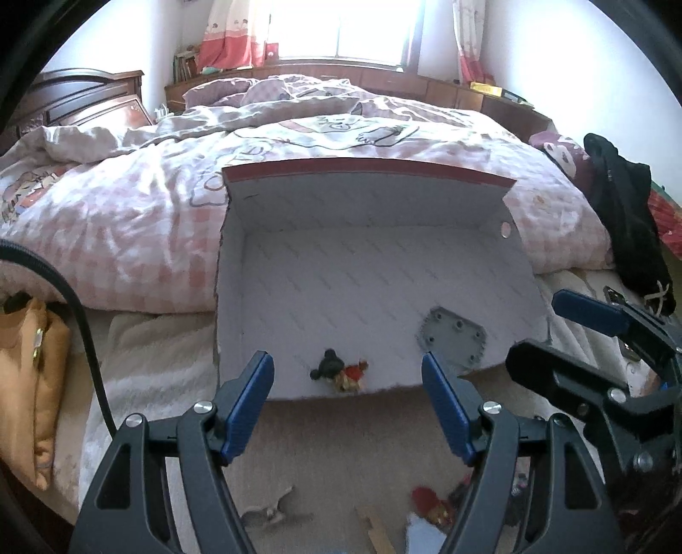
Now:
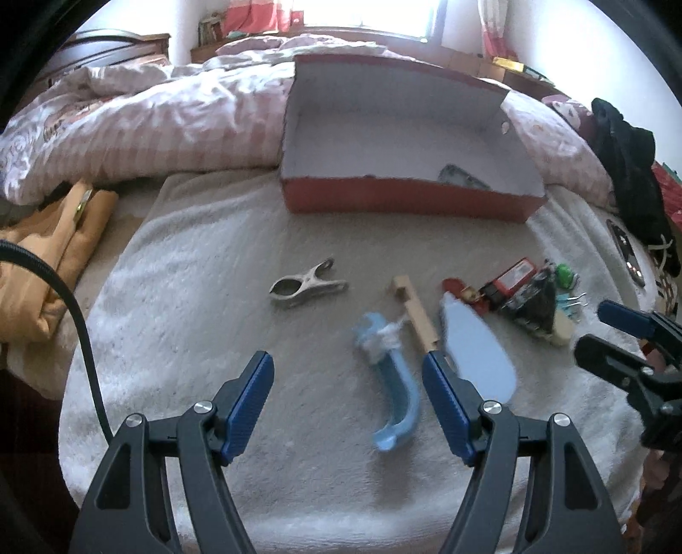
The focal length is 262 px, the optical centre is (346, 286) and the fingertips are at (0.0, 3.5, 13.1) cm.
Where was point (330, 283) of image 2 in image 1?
[296, 514]
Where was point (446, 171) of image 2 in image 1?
[432, 317]
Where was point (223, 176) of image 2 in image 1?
[169, 324]
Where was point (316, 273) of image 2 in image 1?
[279, 503]
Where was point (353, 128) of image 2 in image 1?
[312, 258]
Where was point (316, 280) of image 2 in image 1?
[282, 514]
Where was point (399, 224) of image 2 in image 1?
[369, 418]
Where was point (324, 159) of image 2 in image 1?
[278, 318]
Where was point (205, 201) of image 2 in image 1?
[154, 364]
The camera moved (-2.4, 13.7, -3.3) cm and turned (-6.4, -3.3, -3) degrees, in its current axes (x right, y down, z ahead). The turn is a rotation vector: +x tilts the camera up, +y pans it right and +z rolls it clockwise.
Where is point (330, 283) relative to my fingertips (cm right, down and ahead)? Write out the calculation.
Match in image 1: (296, 514)
Lens distortion: too large to triangulate
Depth ≈ 17.1 cm
Right of the camera = (x - centre x) · depth / focal length = (330 - 346) · 17.1 / 262 = -1.0 cm
Down from the camera = (y - centre y) · depth / focal length = (283 - 286) · 17.1 / 262 = -0.2 cm
From the fingertips = (right, down, depth) - fingertips = (-1.0, -0.2, 17.1) - (0.0, 3.5, 13.1) = (-1.0, -3.7, 4.0) cm
Is that point where the fingertips would close? no
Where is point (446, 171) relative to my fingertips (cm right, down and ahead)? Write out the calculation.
Match in image 1: (432, 317)
Lens distortion: too large to triangulate
Depth ≈ 26.1 cm
Right of the camera ≈ 11.4 cm
Down from the camera ≈ -13.1 cm
From the fingertips = (right, down, depth) - fingertips = (11.4, -13.1, 26.1) - (0.0, 3.5, 13.1) = (11.4, -16.6, 13.0) cm
Is that point where the fingertips would close? no
